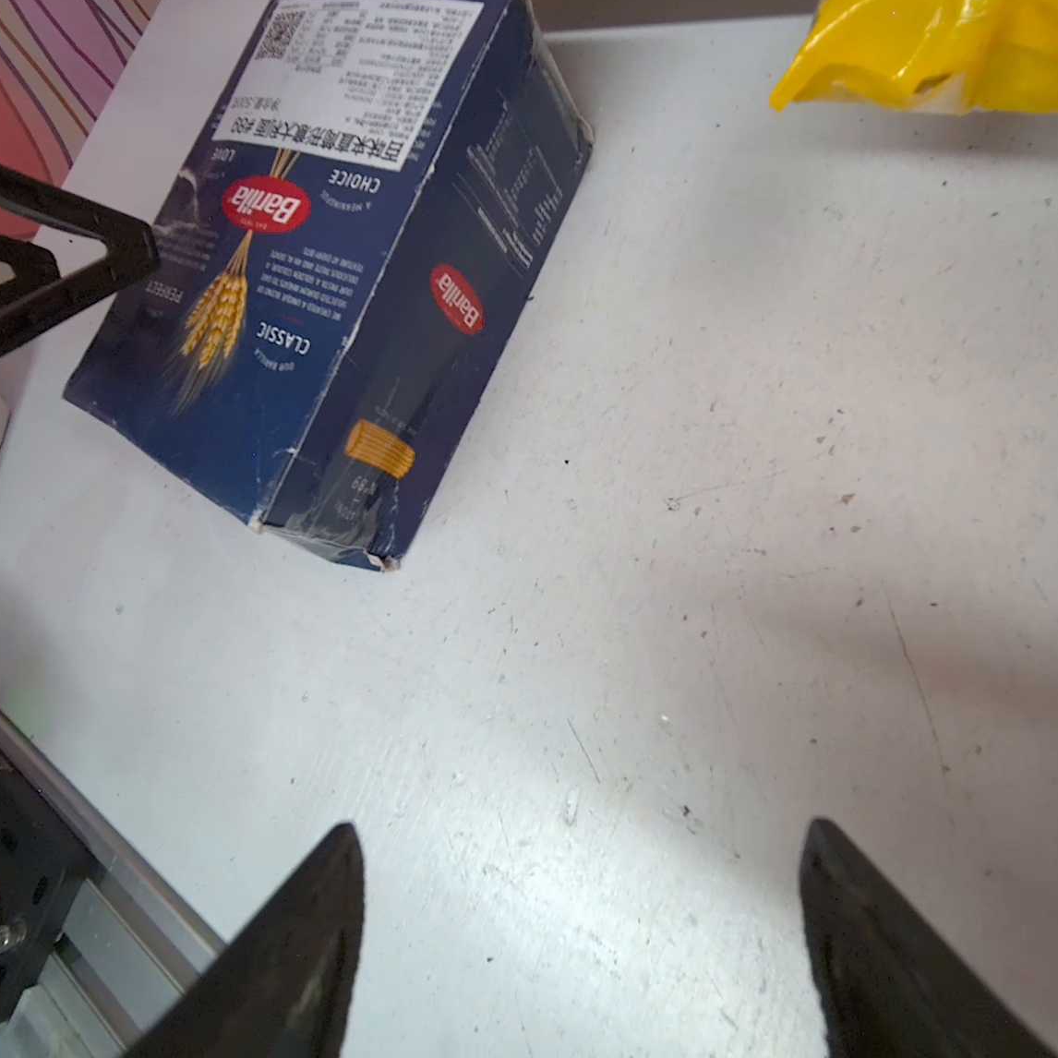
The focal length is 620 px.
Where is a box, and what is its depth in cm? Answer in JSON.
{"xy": [335, 267], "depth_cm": 21.3}
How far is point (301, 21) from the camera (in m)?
0.261
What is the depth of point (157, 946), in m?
0.249
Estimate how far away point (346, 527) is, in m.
0.225
